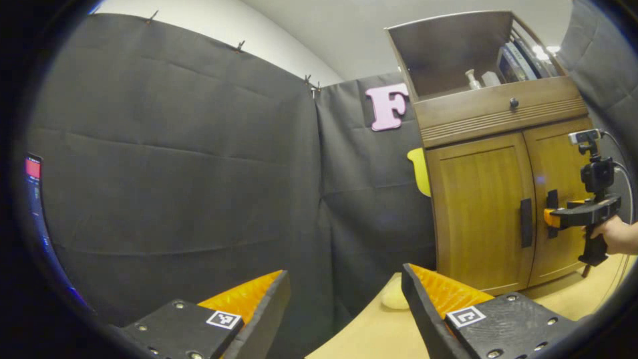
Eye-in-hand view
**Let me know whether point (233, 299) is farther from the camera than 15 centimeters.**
no

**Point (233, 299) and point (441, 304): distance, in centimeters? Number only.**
10.5

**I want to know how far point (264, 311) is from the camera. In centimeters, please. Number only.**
8.5

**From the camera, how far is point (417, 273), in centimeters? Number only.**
11.3

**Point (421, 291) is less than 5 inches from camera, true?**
yes

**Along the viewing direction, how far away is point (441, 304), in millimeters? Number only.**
75

